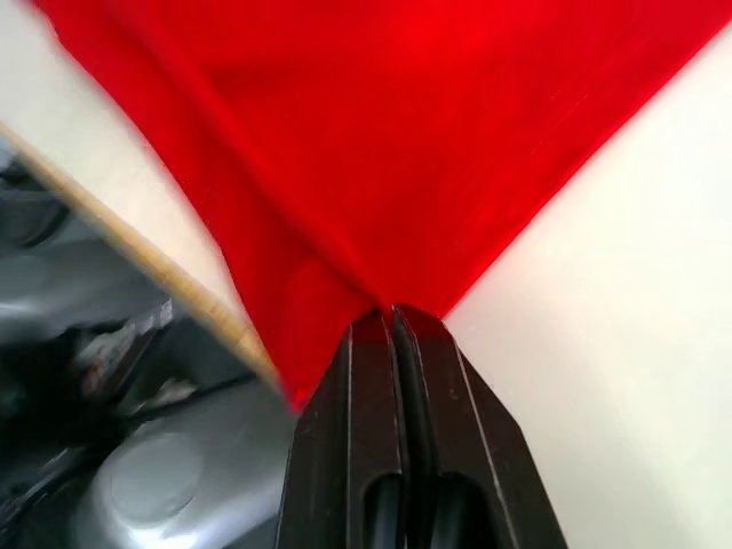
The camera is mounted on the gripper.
camera to pixel (486, 418) distance pls
I need it in meters. Answer: Approx. 0.062 meters
What is the distance between the camera and pixel (291, 311)? I need it in meters. Answer: Approx. 0.111 meters
Could you work out the distance between pixel (236, 451) and pixel (490, 34)? I need it in meters. Answer: Approx. 0.298 meters
What's the z-distance of pixel (236, 451) from the camera? I need it in meters. Answer: Approx. 0.314 meters
How far does pixel (142, 187) lie from the point of view of this shot? I need it in meters. Answer: Approx. 0.176 meters
